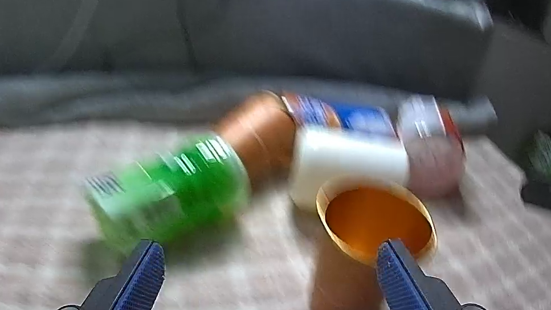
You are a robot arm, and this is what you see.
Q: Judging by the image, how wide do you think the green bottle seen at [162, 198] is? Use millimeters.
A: Approximately 60 millimeters.
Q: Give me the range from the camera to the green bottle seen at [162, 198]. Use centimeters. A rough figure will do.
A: 23 centimeters from the camera.
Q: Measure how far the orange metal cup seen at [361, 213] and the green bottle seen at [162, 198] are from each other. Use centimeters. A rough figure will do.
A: approx 14 centimeters
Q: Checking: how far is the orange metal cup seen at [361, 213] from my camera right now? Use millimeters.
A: 223 millimeters.
